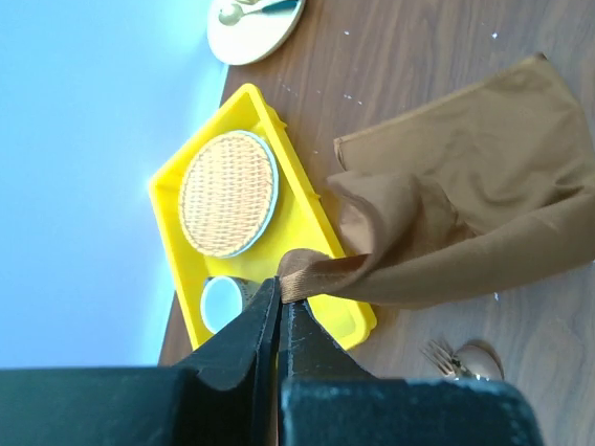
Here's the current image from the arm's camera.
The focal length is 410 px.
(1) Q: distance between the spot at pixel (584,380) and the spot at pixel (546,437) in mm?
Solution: 61
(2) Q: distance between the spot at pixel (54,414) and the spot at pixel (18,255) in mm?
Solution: 610
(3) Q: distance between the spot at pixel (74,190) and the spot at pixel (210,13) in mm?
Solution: 366
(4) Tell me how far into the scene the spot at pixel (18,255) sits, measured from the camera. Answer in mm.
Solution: 534
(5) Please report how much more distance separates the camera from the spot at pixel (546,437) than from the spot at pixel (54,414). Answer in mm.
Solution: 324
